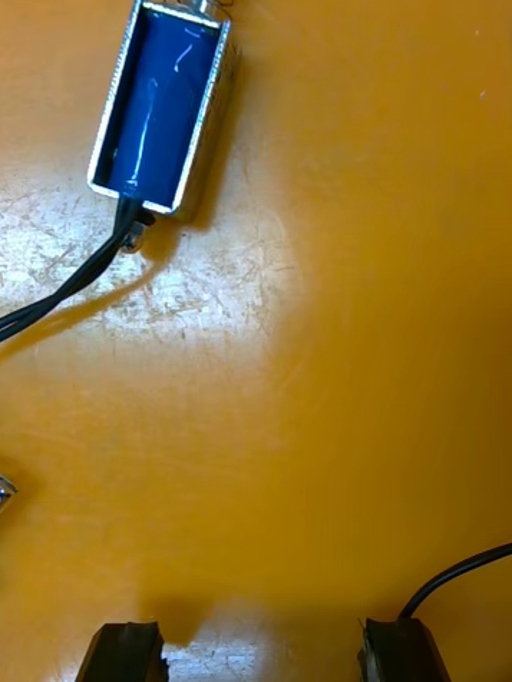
Compute the norm of the vector from the spot at pixel (386, 499) to the spot at pixel (377, 59). Measure in centimetres.
Answer:
Around 7.7 centimeters
Estimate how far the spot at pixel (326, 371) lies from the spot at pixel (202, 599) in the physical scene. Measure in centimetres.
Answer:
Around 5.1 centimeters
Looking at this photo, what's the depth of the spot at pixel (386, 499)? Measure in centimetres.
Answer:
Around 10.3 centimeters
